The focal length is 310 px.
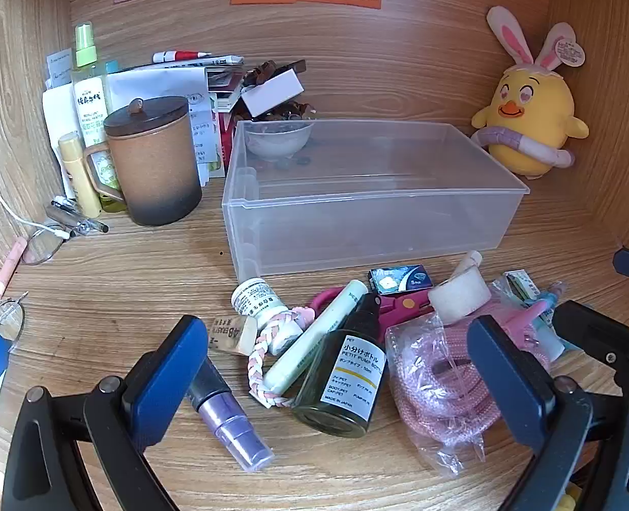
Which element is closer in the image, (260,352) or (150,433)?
(150,433)

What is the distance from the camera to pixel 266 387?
16.5cm

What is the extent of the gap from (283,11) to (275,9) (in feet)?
0.038

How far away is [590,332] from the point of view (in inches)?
3.62

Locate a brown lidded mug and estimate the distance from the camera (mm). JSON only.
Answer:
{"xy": [155, 160], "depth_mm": 246}

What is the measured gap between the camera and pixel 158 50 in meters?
0.331

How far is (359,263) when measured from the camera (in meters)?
0.261

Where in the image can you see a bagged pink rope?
(440, 384)

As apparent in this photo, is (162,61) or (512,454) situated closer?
(512,454)

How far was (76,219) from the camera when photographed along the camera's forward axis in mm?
283

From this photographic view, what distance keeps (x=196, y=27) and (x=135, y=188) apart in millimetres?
252

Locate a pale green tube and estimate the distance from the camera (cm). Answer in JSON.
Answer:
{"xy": [312, 341], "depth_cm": 18.7}

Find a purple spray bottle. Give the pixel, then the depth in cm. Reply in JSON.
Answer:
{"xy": [231, 420], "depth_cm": 14.6}

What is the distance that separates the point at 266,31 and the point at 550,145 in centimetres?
42.6

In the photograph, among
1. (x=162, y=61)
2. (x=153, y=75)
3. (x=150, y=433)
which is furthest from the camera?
(x=162, y=61)

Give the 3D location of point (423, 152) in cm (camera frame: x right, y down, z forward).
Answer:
(13.6, -12.9, 36.1)

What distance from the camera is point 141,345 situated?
0.649ft

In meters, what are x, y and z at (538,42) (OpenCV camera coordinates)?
(0.389, -0.368, 0.343)

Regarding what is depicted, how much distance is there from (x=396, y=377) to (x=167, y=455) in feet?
0.468

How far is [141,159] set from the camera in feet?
0.784

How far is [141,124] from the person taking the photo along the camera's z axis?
8.58 inches

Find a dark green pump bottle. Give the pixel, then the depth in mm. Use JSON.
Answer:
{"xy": [343, 379], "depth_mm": 146}

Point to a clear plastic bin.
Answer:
[373,196]
